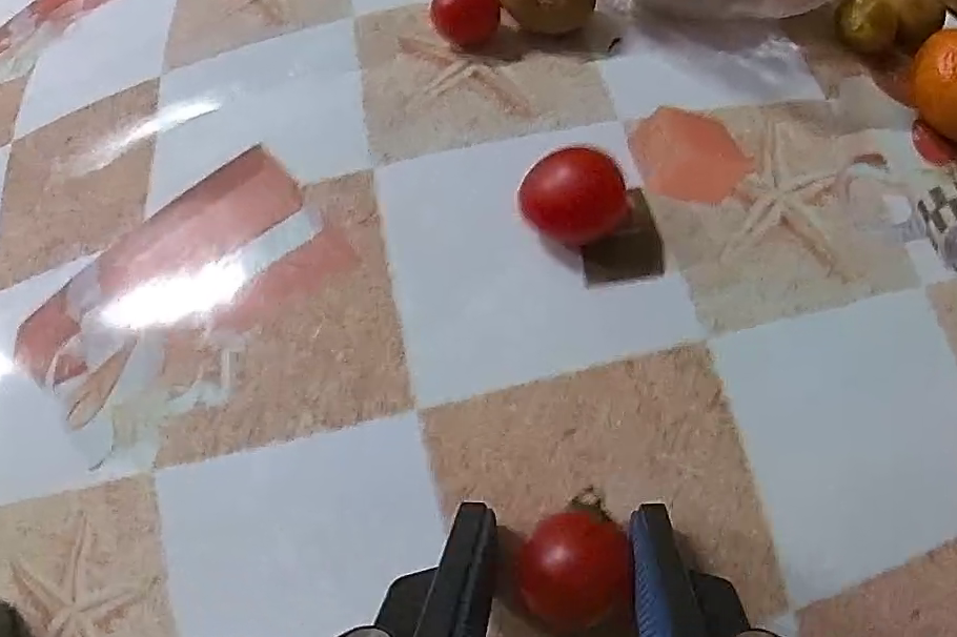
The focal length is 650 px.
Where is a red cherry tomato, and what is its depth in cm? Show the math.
Location: (575, 190)
Edges: (526, 220), (621, 173)
Span in the image = √((621 - 526)² + (220 - 173)²) = 106 px
True span ≈ 2.3 cm
Distance = focal length × true span / span in the image = 650 × 2.3 / 106 = 14.1 cm
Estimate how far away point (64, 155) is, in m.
0.15
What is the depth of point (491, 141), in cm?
16.0
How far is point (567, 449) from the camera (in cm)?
13.5
